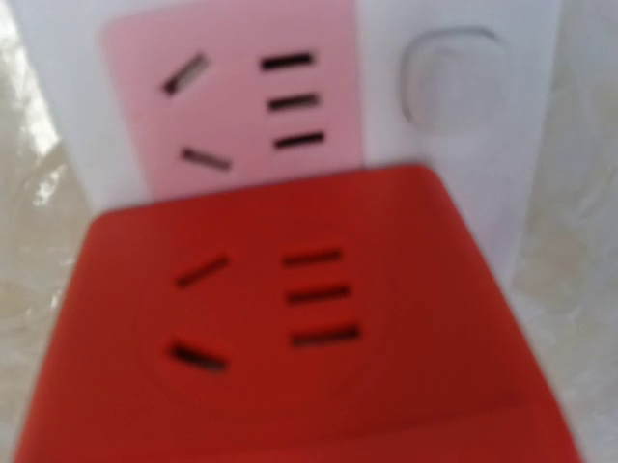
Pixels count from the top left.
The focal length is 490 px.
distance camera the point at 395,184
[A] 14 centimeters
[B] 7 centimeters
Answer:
[B] 7 centimeters
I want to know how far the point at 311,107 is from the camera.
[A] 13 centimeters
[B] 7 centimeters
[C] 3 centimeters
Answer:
[B] 7 centimeters
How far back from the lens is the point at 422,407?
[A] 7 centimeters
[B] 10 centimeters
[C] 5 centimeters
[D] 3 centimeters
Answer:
[C] 5 centimeters
